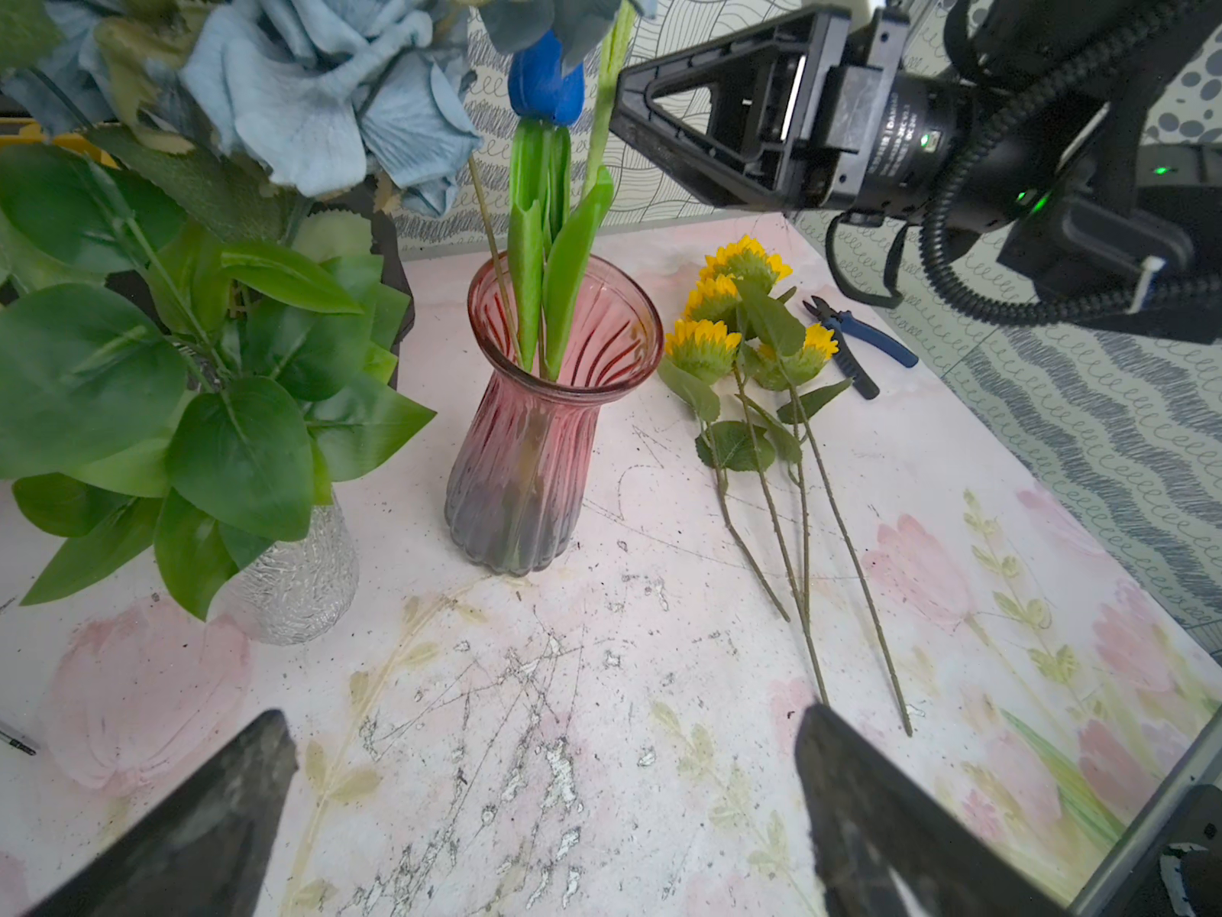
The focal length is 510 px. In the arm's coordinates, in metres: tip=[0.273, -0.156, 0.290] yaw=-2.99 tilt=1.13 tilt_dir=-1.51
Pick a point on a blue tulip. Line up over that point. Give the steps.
Blue tulip: at (547, 93)
Going straight down, the gripper lands at: (457, 829)
Gap right in the image ≈ -0.002 m
Gap up in the image ≈ 0.216 m
Image right, in the arm's axes = (cos(yaw), sin(yaw)) = (cos(-2.99), sin(-2.99)) = (-0.989, -0.151)
Image up, in the arm's axes = (-sin(yaw), cos(yaw)) = (0.151, -0.989)
Move = gap right × image right + gap up × image up = -0.002 × (-0.989, -0.151) + 0.216 × (0.151, -0.989) = (0.035, -0.213) m
Goal = tip + move = (0.273, -0.156) + (0.035, -0.213) = (0.308, -0.369) m
Length of the move = √(0.035² + (-0.213)²) = 0.216 m
Lined up before the move (within 0.02 m)? 0.216 ≥ 0.02, so no
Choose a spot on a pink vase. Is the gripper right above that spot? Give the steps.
Pink vase: at (516, 485)
Going straight down, the gripper lands at: (457, 829)
Gap right in the image ≈ 0.014 m
Gap up in the image ≈ 0.157 m
Image right, in the arm's axes = (cos(yaw), sin(yaw)) = (cos(-2.99), sin(-2.99)) = (-0.989, -0.151)
Image up, in the arm's axes = (-sin(yaw), cos(yaw)) = (0.151, -0.989)
Move = gap right × image right + gap up × image up = 0.014 × (-0.989, -0.151) + 0.157 × (0.151, -0.989) = (0.010, -0.157) m
Goal = tip + move = (0.273, -0.156) + (0.010, -0.157) = (0.283, -0.313) m
Length of the move = √(0.010² + (-0.157)²) = 0.157 m
Lined up (within 0.02 m)? 0.157 ≥ 0.02, so no
